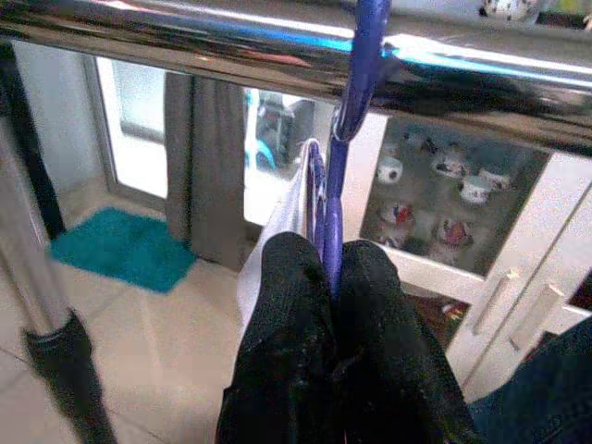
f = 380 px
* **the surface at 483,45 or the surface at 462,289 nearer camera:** The surface at 483,45
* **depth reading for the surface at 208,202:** 1.035m
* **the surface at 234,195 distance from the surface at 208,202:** 0.084m
